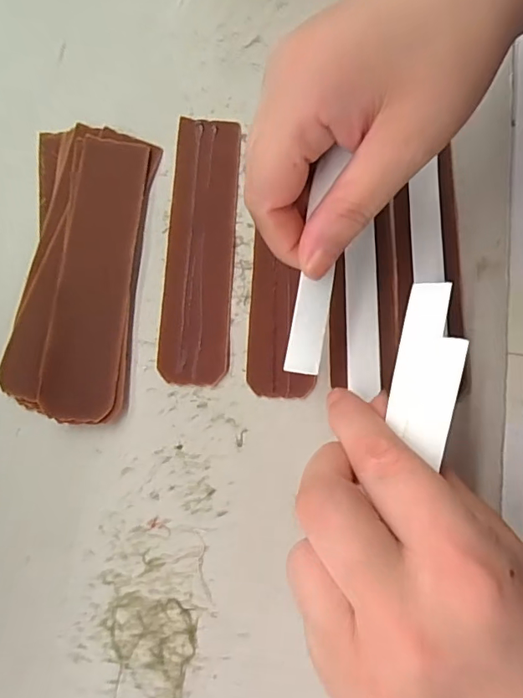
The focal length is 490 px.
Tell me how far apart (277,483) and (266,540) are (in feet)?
0.079

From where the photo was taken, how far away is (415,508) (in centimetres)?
15.0

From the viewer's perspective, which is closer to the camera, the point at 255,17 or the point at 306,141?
the point at 306,141

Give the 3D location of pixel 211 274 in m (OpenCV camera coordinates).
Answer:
(-0.024, -0.035, 0.235)

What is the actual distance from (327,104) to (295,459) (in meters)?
0.140

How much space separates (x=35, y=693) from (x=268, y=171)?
0.729ft

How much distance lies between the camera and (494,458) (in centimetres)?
22.4

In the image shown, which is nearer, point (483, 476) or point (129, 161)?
point (483, 476)

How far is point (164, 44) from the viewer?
272 millimetres

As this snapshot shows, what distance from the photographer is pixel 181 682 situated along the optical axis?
0.630ft

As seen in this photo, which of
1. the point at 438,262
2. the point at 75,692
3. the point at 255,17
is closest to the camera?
the point at 75,692

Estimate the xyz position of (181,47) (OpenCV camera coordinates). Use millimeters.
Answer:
(-44, -164, 271)

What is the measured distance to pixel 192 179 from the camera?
0.250 meters

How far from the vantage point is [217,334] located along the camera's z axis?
229mm

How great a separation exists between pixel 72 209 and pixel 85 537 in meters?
0.152

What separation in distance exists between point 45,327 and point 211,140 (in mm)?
128

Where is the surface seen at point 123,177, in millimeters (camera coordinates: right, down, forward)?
(-69, -85, 245)

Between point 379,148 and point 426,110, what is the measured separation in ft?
0.060

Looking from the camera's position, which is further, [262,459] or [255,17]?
[255,17]

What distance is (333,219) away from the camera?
184mm

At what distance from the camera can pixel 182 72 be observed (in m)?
0.265

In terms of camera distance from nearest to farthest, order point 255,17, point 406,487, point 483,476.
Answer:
1. point 406,487
2. point 483,476
3. point 255,17

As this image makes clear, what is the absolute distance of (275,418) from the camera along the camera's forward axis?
0.222 m
